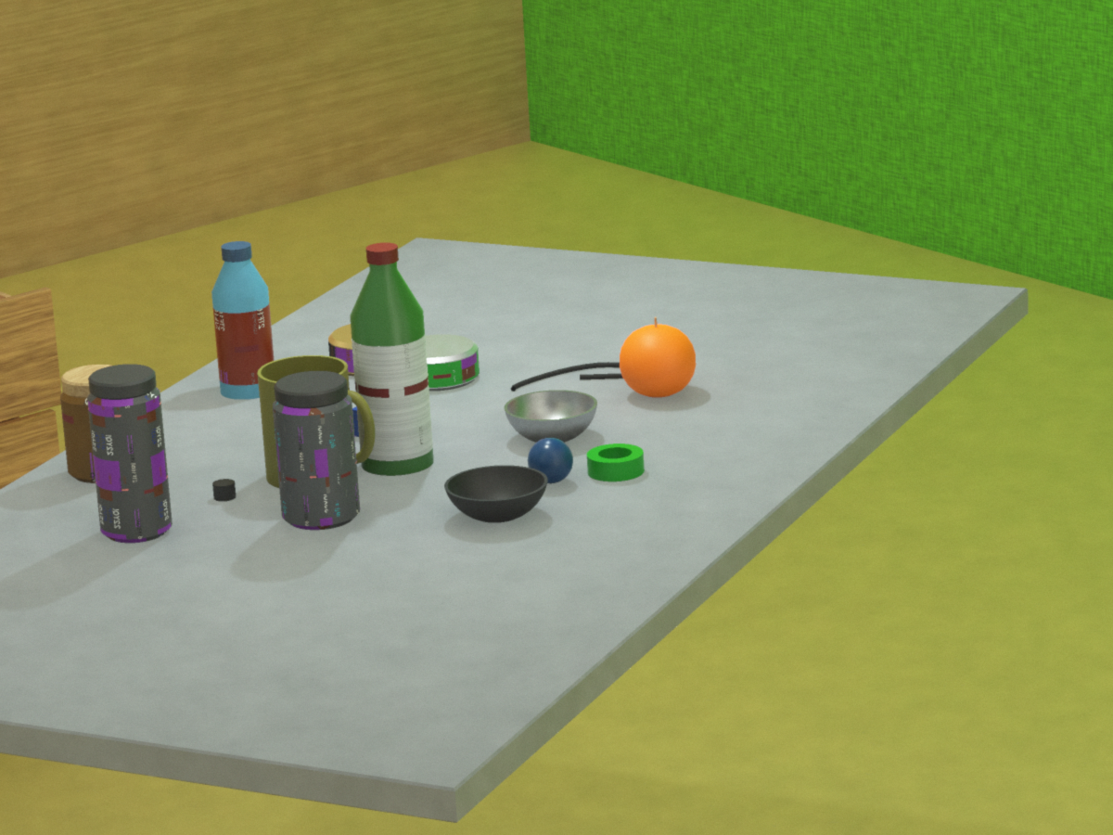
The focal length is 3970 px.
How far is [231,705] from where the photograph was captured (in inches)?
127.87

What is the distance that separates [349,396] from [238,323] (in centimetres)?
37.6

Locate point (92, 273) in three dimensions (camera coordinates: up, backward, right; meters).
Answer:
(0.266, -7.330, -0.858)

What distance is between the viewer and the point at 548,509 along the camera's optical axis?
143.39 inches

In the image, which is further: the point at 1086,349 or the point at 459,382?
the point at 1086,349

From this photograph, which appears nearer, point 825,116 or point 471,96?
point 825,116

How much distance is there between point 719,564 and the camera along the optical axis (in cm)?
350.4

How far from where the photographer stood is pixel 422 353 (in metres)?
3.735

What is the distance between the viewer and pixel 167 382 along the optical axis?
669.2cm

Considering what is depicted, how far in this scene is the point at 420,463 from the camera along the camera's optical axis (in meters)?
3.759

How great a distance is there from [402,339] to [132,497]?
30.4 centimetres

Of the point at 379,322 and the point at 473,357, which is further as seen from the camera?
the point at 473,357

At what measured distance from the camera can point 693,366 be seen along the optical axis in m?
3.910

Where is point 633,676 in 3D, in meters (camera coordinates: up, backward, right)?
(-0.351, -5.371, 0.105)

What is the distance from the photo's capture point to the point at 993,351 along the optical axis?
260.00 inches

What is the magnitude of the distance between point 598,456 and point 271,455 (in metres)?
0.308

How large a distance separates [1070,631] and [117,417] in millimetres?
2183
